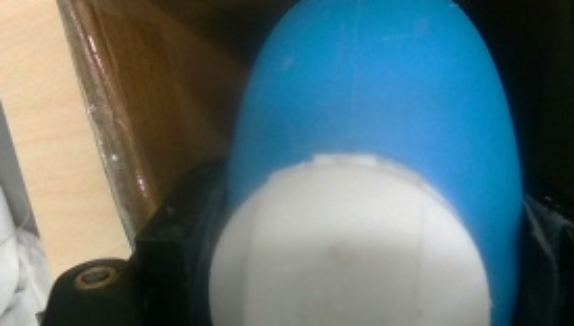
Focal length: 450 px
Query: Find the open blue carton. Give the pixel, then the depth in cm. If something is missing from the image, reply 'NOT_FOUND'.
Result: NOT_FOUND
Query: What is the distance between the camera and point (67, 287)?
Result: approximately 7.1 cm
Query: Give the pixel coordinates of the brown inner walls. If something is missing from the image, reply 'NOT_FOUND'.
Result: (136, 82)
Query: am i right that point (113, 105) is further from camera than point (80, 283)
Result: yes
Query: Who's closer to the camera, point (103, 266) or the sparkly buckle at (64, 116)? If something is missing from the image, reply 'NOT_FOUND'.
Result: NOT_FOUND
